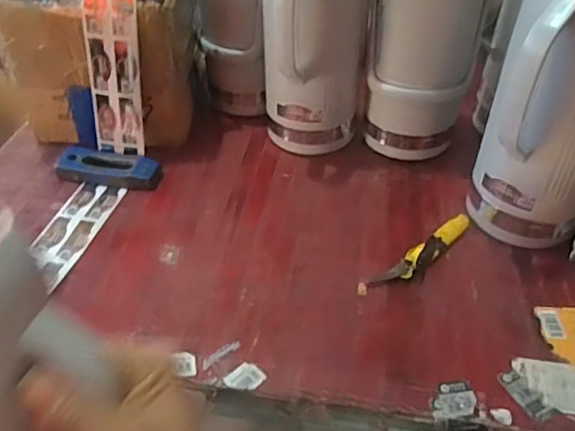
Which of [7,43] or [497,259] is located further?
[7,43]

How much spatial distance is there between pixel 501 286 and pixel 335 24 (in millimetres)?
374

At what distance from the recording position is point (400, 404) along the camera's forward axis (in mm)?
500

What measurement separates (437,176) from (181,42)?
403mm

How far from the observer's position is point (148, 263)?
0.627m

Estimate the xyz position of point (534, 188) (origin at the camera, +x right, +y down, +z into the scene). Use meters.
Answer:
(0.269, -0.030, 0.591)

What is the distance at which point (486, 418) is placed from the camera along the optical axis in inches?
19.34

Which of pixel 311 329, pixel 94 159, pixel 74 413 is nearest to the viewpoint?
pixel 74 413

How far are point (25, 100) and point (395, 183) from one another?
554mm

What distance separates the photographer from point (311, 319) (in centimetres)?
57.2

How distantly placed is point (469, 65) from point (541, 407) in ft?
1.416

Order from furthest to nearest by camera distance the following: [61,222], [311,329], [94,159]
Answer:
[94,159], [61,222], [311,329]

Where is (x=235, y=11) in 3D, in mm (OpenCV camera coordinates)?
(-76, -298, 791)

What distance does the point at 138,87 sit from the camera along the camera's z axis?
2.354 feet

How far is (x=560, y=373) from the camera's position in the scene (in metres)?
0.524

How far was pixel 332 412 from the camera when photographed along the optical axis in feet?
1.676

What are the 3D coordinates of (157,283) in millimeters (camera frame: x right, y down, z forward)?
(-146, 76, 608)

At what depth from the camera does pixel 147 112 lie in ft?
2.417

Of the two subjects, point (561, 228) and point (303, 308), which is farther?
point (561, 228)

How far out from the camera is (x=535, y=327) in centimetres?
56.6

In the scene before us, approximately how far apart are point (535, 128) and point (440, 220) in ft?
0.581

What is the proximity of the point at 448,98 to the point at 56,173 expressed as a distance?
0.549 m
